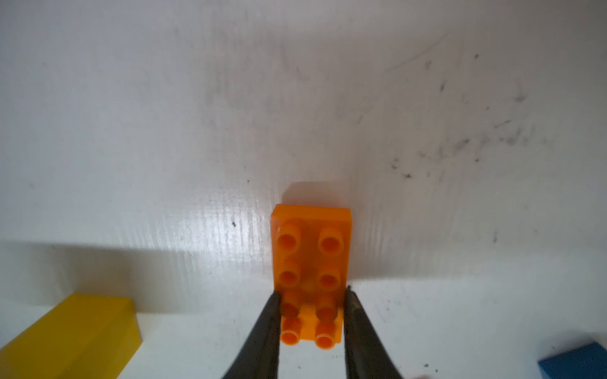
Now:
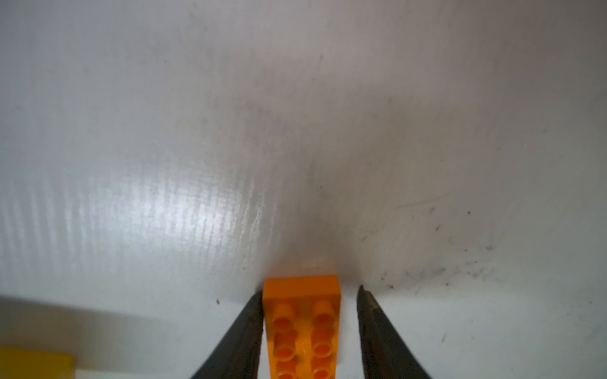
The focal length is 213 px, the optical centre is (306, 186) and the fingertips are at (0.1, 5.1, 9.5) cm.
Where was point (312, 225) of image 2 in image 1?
[301, 118]
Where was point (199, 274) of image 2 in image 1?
[211, 194]
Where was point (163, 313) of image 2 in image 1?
[191, 245]
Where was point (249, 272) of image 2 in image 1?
[253, 186]
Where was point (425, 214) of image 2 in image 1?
[422, 71]
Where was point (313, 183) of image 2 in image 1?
[289, 66]
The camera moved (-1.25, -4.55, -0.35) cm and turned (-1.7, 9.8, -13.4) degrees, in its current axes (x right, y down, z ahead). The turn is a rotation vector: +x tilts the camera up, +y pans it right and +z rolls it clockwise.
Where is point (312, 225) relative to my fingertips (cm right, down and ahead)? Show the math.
Same point in image 1: (301, 118)
Lens distortion: small
Corrected for the turn = (301, 118) rotated by (1.7, -9.8, 13.4) degrees = (281, 107)
Parallax in y = 107 − 225 = -118 px
Pixels from centre = 107 − 186 = -79 px
Depth = (focal length × move down − pixels from centre × move ahead) / parallax = (213 × (-4.55) − (-79) × (-0.35)) / (-118) = (-969.15 − 27.65) / (-118) = -996.8 / (-118) = 8.4 cm
Right of the camera ≈ 0.3 cm
Down from the camera ≈ 1.4 cm
Offset = (right, down, depth) − fingertips = (0.3, 1.4, 8.4) − (0.1, 5.1, 9.5) = (0.2, -3.7, -1.1) cm
Is that point where the fingertips would close? no
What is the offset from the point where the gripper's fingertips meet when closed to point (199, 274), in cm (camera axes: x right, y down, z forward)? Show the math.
Same point in image 1: (211, 194)
Lens distortion: small
Corrected for the turn = (211, 194) rotated by (1.7, -9.8, 13.4) degrees = (165, 159)
Parallax in y = 159 − 274 = -115 px
Pixels from centre = 159 − 186 = -27 px
Depth = (focal length × move down − pixels from centre × move ahead) / parallax = (213 × (-4.55) − (-27) × (-0.35)) / (-115) = (-969.15 − 9.45) / (-115) = -978.6 / (-115) = 8.5 cm
Right of the camera ≈ -4.3 cm
Down from the camera ≈ 3.3 cm
Offset = (right, down, depth) − fingertips = (-4.3, 3.3, 8.5) − (0.1, 5.1, 9.5) = (-4.4, -1.8, -1.0) cm
Is that point where the fingertips would close? no
